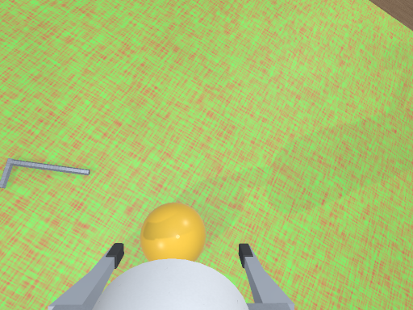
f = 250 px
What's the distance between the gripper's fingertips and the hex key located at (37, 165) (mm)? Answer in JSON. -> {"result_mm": 156}
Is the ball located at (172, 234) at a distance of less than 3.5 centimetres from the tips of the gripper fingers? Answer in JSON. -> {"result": true}
